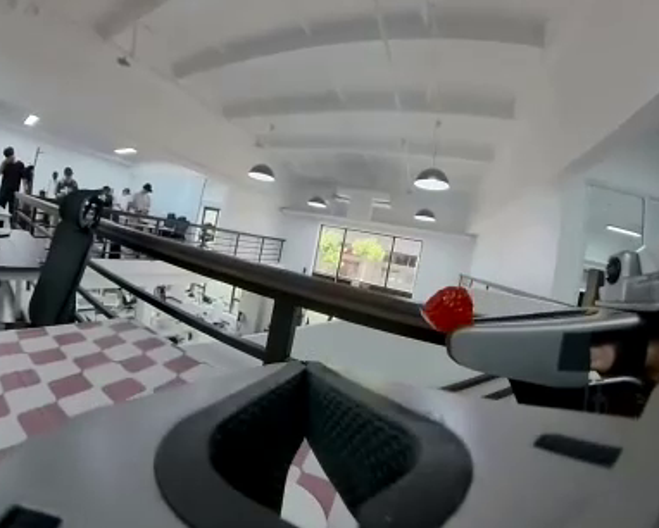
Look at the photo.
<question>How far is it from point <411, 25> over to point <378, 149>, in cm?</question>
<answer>274 cm</answer>
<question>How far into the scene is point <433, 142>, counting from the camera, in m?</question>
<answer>4.71 m</answer>
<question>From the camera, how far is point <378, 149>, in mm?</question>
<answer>4941 mm</answer>
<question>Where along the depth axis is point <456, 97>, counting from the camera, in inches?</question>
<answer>134 in</answer>
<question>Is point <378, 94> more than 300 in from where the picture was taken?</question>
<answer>no</answer>
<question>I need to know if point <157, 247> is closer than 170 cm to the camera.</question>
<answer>yes</answer>
